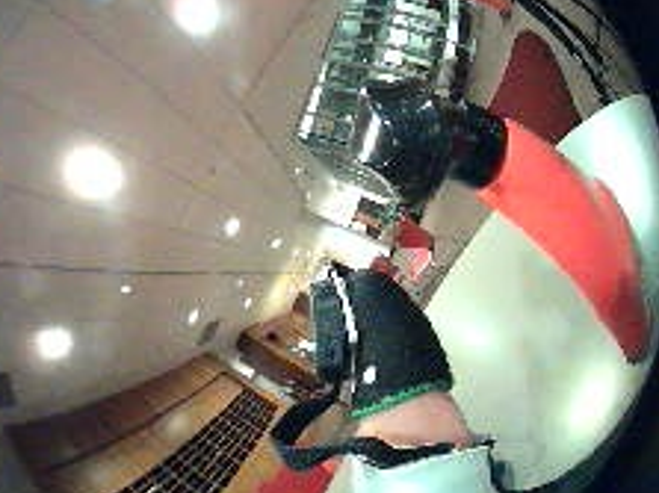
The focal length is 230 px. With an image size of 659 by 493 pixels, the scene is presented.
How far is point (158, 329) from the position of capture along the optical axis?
242.9 cm

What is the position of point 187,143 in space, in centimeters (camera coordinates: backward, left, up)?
(-177.6, 131.7, 100.3)

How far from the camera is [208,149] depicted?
2.048 metres

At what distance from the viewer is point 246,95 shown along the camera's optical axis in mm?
2164

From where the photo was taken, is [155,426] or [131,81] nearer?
[131,81]

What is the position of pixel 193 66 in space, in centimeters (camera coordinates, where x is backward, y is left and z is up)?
(-139.9, 110.7, 160.1)

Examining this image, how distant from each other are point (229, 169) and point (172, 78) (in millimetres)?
1281

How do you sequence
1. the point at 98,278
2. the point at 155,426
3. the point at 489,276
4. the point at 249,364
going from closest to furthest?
the point at 489,276 < the point at 98,278 < the point at 155,426 < the point at 249,364

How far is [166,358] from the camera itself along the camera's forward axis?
112.26 inches

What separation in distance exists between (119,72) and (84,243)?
4.588ft

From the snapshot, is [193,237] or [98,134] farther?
[193,237]

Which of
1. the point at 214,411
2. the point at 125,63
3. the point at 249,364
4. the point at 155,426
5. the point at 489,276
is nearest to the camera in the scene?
the point at 489,276

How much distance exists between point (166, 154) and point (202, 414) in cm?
388.3

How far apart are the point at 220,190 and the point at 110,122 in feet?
5.005

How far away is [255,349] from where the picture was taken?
16.903ft

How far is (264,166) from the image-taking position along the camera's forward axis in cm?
312.3

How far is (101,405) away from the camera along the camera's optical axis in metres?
1.730

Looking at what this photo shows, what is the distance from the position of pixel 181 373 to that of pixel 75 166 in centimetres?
385.7

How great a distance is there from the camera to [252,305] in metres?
4.805

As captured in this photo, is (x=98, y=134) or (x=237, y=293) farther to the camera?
(x=237, y=293)

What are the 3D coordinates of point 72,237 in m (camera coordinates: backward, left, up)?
(-1.051, 1.948, 0.042)

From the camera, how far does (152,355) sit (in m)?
2.493

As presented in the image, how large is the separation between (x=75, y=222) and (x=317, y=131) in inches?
173.34
